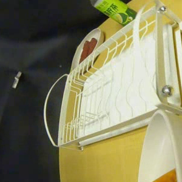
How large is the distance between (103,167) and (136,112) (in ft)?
0.576

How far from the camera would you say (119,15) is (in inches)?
21.54

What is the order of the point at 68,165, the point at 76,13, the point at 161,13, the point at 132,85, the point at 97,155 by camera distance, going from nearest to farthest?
1. the point at 161,13
2. the point at 132,85
3. the point at 97,155
4. the point at 68,165
5. the point at 76,13

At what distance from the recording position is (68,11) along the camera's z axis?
2.934 feet

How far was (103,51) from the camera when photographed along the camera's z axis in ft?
2.202

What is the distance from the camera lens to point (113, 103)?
0.465 m

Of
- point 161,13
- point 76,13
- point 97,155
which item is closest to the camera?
point 161,13

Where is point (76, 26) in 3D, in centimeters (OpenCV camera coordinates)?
(-10.6, -35.6, 97.9)

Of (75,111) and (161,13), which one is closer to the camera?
(161,13)

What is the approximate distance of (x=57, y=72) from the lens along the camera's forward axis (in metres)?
1.248

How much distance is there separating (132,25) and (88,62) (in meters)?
0.225

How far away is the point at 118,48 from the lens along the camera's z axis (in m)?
0.565

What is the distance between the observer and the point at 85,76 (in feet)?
2.253

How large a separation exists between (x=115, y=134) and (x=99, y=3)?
0.397 meters

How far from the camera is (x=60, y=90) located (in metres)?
1.205

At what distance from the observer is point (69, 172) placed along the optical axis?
614mm

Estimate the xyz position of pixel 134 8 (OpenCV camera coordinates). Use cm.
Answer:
(12.7, -33.5, 65.2)

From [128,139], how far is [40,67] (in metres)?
0.974

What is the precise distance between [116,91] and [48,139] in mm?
764

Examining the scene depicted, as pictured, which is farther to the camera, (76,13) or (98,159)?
(76,13)

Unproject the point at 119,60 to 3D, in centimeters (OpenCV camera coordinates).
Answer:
(7.4, -9.1, 52.1)

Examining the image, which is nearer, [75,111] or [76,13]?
[75,111]

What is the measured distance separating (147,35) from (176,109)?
0.287 m
